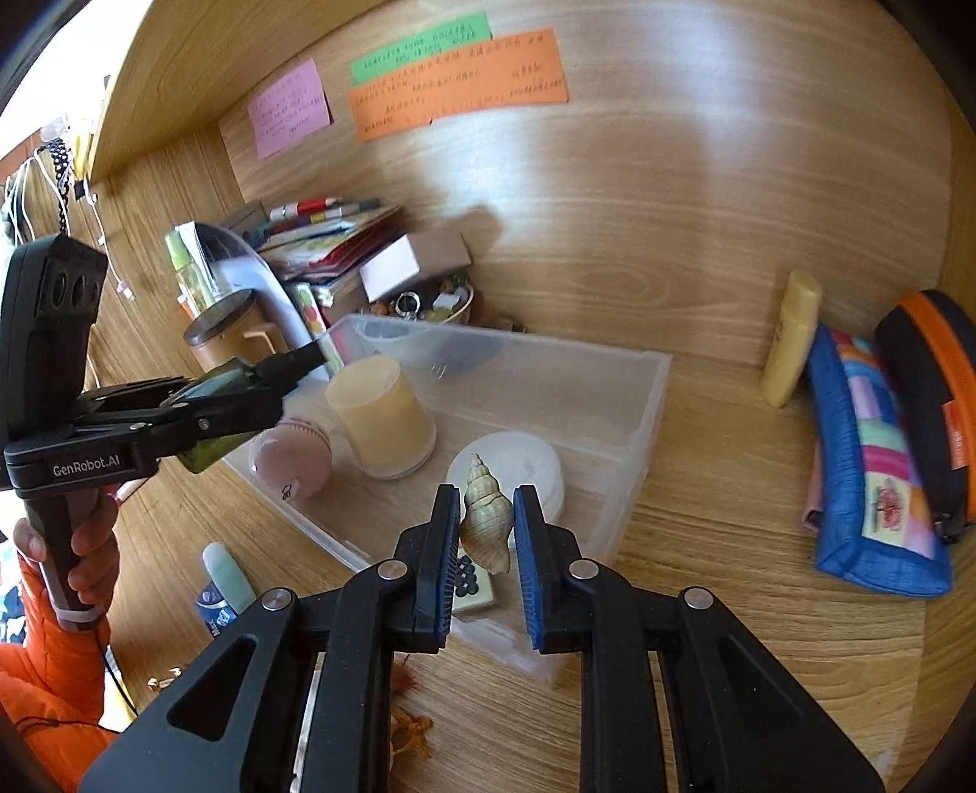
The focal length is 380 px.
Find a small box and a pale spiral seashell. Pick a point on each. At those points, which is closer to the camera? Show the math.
Small box: at (418, 257), depth ~ 27.9 cm
Pale spiral seashell: at (486, 527), depth ~ 11.5 cm
Depths: 11.5 < 27.9
Closer to the camera: pale spiral seashell
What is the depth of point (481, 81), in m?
0.211
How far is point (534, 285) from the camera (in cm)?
32.5
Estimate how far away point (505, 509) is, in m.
0.118
